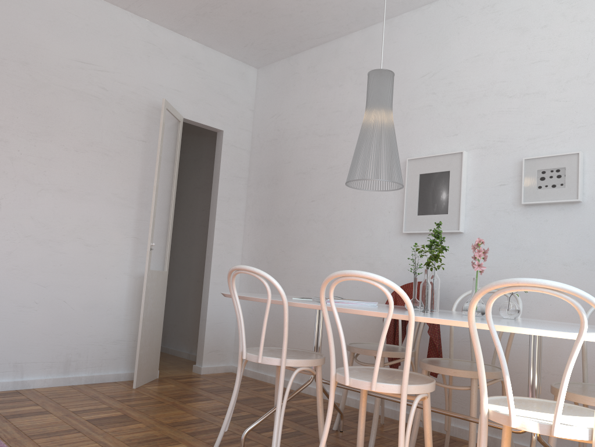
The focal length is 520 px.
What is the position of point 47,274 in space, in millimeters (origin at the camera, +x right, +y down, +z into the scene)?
(-1773, 296, 3652)

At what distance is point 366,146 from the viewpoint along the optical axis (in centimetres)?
252

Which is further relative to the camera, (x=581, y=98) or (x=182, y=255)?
(x=182, y=255)

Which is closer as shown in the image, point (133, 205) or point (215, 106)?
point (133, 205)

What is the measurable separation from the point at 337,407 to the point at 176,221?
3408 mm

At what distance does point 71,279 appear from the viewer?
377 cm

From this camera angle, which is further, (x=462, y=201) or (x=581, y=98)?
(x=462, y=201)

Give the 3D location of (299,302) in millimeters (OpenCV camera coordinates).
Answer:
(9, 314, 2323)

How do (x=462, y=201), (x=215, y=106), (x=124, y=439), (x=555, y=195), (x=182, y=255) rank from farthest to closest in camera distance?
(x=182, y=255)
(x=215, y=106)
(x=462, y=201)
(x=555, y=195)
(x=124, y=439)

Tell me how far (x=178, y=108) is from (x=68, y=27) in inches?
39.9

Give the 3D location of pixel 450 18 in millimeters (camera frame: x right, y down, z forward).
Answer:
(1053, -1471, 3545)

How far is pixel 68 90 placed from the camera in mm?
3781

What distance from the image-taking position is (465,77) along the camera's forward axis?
3407mm

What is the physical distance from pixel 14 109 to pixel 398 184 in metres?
2.68

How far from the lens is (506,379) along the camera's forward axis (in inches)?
59.6

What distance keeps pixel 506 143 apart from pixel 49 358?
3.40 metres

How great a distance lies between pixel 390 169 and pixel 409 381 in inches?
39.5

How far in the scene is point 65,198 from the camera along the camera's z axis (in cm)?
375

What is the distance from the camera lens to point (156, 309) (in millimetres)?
4086

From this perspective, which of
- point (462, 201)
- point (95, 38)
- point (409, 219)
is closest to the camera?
point (462, 201)

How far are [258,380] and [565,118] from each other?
120 inches

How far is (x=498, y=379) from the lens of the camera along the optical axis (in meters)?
2.43

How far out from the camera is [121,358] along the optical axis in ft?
13.2
